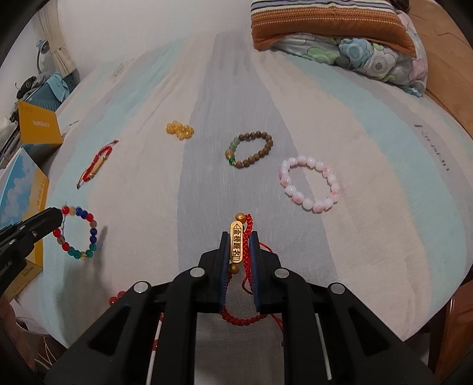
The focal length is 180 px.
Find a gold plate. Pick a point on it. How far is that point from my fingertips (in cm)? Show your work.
Where the fingertips would meet: pixel (243, 243), depth: about 12.9 cm
Gold plate: pixel (237, 226), depth: about 12.4 cm
Ahead = object depth - fingertip depth = 12.4 - 12.9 = -0.5 cm
Right of the fingertips: about -0.4 cm
Down from the fingertips: about -1.3 cm
Distance = sqrt(ahead^2 + right^2 + down^2) = sqrt((-0.5)^2 + (-0.4)^2 + (-1.3)^2) = 1.4 cm
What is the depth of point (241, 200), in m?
0.191
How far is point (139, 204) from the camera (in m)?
0.193
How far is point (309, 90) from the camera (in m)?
0.340
